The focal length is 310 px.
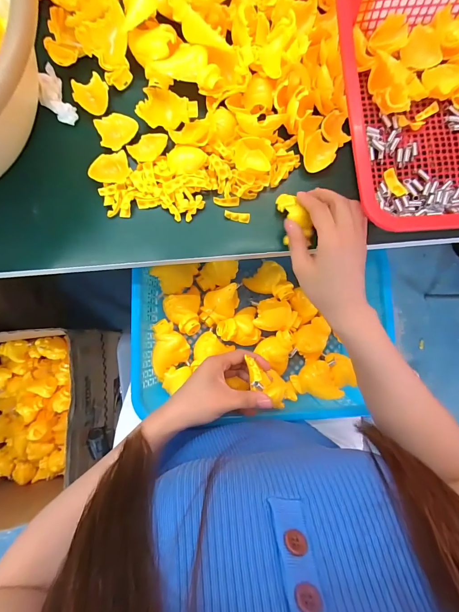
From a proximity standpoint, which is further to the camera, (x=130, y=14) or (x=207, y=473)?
(x=130, y=14)

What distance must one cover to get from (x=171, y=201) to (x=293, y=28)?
215 mm

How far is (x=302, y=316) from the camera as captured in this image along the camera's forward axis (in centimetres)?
48.0

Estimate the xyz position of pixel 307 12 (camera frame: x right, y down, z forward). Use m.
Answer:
(0.094, -0.351, 0.374)

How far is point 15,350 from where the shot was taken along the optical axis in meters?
0.81

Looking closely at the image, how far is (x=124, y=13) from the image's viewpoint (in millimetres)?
340

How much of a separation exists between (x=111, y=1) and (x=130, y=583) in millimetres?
503

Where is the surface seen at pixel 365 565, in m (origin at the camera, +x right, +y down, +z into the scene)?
(0.072, 0.136, 0.165)

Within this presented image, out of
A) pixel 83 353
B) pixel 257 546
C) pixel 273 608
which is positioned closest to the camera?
pixel 273 608

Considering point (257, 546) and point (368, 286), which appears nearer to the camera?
point (257, 546)

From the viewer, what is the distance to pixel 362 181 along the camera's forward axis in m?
0.31

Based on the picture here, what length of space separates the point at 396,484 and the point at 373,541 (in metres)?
0.04

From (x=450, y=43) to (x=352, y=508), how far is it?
0.49 metres

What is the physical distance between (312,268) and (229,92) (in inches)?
8.84

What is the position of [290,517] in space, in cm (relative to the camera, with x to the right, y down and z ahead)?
(3.6, 12.4, 18.5)

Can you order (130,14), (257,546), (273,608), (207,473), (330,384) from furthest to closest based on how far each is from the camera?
1. (330,384)
2. (130,14)
3. (207,473)
4. (257,546)
5. (273,608)

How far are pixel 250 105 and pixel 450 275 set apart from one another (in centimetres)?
115.1

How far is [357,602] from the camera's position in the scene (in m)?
0.15

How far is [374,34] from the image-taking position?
37.4cm

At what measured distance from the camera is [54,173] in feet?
1.26

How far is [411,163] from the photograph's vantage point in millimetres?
379

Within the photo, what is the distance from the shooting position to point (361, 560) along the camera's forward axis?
0.17 meters

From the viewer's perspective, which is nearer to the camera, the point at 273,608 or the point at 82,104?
the point at 273,608
